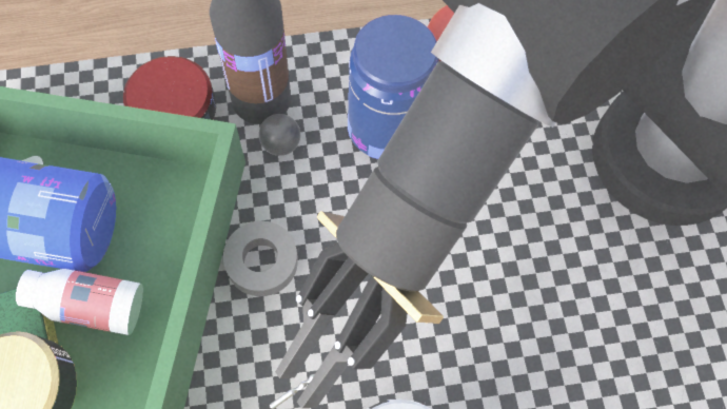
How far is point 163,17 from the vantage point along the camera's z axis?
1619mm

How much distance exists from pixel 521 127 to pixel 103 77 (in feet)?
1.59

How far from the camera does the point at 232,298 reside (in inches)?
25.56

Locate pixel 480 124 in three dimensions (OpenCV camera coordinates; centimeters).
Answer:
(6.4, -4.3, 40.3)

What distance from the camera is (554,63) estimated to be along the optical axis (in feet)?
1.22

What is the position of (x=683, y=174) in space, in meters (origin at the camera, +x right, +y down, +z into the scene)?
(0.284, -0.026, 0.660)

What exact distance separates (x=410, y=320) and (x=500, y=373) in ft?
0.29

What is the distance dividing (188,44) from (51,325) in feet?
3.54

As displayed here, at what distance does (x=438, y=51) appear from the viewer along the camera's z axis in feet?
1.35

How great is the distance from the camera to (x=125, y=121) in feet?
2.09

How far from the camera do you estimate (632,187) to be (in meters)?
0.67

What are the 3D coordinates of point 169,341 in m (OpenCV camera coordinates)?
(-0.151, 0.106, 0.557)

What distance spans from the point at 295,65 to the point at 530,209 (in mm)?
275

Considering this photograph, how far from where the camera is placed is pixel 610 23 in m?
0.35

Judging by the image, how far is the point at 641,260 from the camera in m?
0.68

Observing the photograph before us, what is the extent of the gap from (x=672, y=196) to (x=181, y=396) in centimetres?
46.5

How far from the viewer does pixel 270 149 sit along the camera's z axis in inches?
26.85

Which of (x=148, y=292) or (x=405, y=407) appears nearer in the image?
(x=405, y=407)

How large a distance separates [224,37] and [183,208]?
0.564ft
